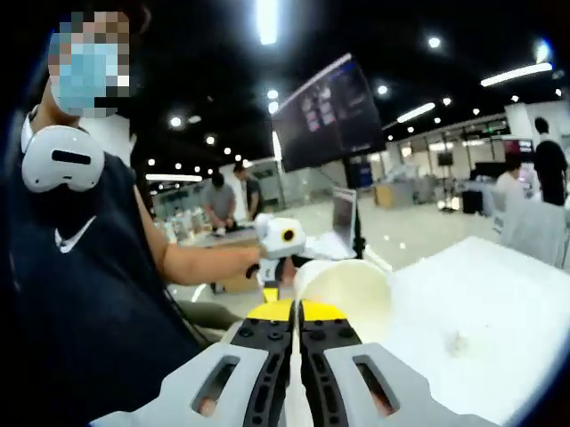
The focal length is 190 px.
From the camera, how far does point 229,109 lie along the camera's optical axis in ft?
9.512

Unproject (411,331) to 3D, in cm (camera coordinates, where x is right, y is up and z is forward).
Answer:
(34.4, -33.6, 39.8)

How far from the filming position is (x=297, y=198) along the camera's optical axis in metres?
6.743

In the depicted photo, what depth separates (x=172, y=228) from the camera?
554.0cm

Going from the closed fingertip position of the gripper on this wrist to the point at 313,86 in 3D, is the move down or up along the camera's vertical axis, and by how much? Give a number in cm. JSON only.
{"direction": "up", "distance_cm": 56.0}

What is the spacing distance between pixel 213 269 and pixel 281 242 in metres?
0.192

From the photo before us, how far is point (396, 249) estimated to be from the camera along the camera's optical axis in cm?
267.3

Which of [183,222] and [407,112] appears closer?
[407,112]

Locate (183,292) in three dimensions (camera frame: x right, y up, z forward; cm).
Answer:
(-171.7, -116.9, 238.7)

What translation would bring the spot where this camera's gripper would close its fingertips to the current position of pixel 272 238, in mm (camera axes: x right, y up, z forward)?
(-49, 17, 193)

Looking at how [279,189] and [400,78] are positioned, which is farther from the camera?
[279,189]

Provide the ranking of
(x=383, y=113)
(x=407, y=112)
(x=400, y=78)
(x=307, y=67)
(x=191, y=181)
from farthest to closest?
(x=191, y=181) > (x=383, y=113) > (x=407, y=112) > (x=400, y=78) > (x=307, y=67)

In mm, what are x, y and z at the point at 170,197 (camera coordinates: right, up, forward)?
(-4447, 673, 5737)

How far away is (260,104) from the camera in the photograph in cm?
296.6

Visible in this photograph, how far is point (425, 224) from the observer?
10.895 feet

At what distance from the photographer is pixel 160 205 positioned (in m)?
5.551

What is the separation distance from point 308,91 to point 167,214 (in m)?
6.893

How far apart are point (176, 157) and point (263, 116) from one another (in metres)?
2.906

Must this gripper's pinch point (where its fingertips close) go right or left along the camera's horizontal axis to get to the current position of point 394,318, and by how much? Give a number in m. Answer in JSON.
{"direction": "right", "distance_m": 0.310}

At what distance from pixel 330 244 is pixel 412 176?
559.8cm

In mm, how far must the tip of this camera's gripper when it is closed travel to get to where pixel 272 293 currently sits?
137

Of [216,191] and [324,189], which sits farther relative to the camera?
[324,189]

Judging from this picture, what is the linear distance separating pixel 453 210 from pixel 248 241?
4965 millimetres

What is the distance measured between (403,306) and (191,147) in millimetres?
5140

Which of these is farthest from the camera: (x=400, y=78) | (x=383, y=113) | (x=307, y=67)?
(x=383, y=113)

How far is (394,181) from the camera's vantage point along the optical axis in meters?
4.994

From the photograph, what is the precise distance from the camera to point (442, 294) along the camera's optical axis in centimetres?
49.1
